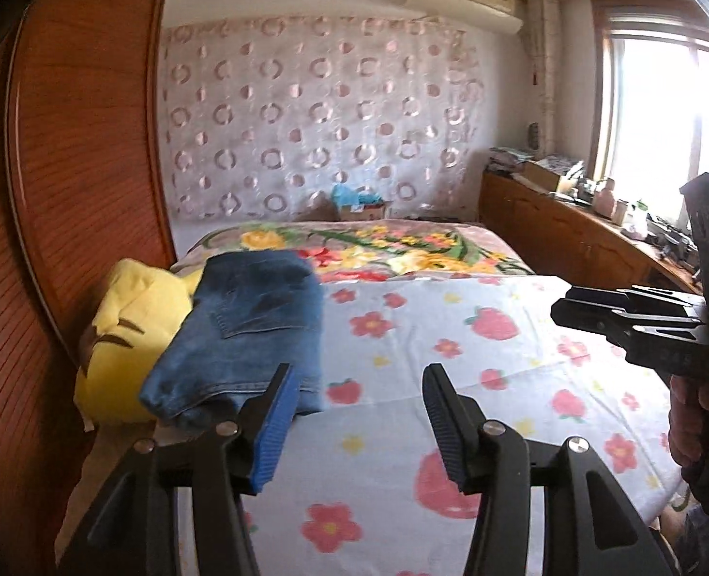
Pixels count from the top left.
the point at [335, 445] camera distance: 0.237 metres.
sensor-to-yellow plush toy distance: 0.440 metres.
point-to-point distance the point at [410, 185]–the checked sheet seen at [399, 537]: Not in view.
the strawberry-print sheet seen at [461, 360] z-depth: 0.331 metres.
